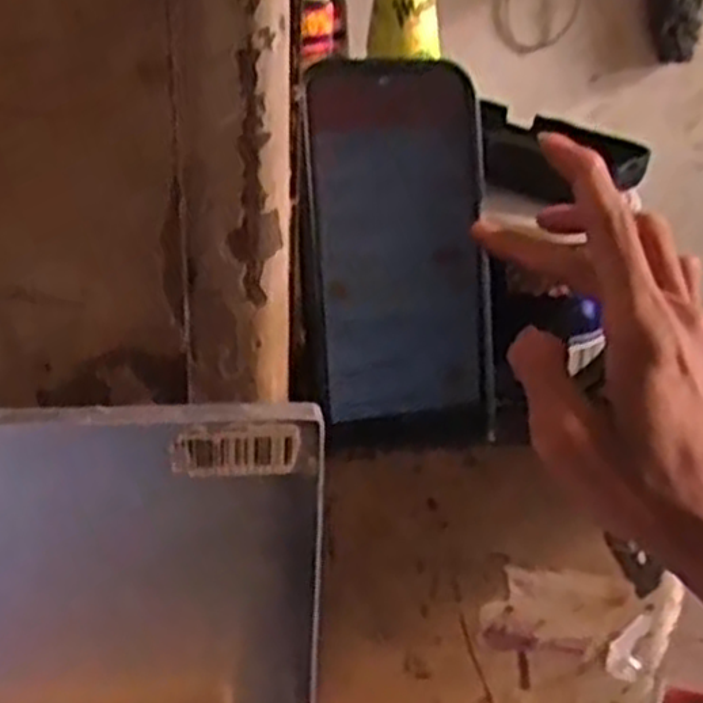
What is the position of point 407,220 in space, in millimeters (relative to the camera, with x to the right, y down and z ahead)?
(24, -57, 445)

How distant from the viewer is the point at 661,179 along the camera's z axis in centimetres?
216.6

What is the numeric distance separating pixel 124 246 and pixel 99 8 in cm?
7.3

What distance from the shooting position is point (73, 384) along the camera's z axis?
34.8cm

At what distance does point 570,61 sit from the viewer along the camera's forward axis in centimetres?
187.5

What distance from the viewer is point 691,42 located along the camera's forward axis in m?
1.939

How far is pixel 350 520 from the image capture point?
40.9 cm

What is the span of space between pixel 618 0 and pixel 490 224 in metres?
1.513

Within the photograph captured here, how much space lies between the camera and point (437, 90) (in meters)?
0.441

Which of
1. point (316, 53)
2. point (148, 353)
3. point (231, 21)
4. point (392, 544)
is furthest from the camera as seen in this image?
point (316, 53)

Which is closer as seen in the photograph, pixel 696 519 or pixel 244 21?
pixel 244 21

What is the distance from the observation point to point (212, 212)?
333 mm

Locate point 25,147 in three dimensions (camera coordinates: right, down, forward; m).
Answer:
(-0.100, -0.063, 0.315)

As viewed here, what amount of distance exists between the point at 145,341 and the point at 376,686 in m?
0.199

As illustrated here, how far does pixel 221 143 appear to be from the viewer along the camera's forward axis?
0.324 meters

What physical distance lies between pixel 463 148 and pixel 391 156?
0.108 ft

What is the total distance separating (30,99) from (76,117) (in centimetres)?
1.4

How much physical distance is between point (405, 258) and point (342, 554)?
130mm

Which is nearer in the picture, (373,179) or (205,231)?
(205,231)

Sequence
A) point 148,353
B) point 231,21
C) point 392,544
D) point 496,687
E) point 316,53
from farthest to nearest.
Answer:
point 316,53, point 496,687, point 392,544, point 148,353, point 231,21

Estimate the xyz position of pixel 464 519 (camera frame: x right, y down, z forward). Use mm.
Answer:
(46, 68, 417)

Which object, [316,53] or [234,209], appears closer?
[234,209]

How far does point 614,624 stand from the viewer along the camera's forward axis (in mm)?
454
